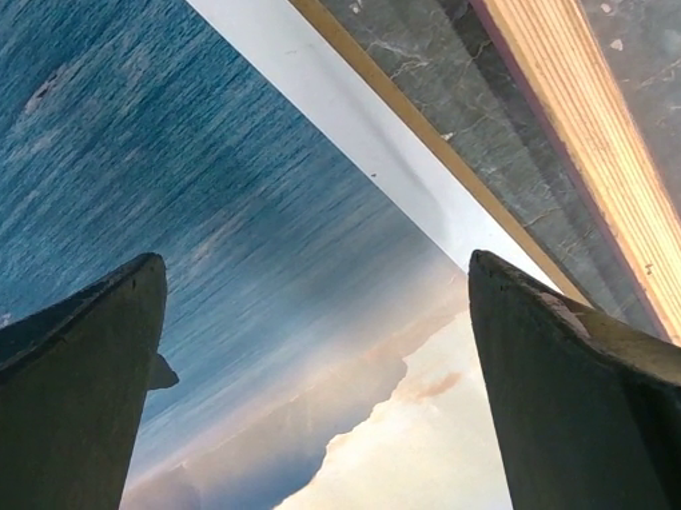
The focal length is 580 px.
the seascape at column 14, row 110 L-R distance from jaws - Left: 7.3 cm
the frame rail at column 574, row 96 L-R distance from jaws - Right: 6.4 cm
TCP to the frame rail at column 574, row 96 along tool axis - 2.7 cm
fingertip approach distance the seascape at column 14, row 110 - 2.4 cm
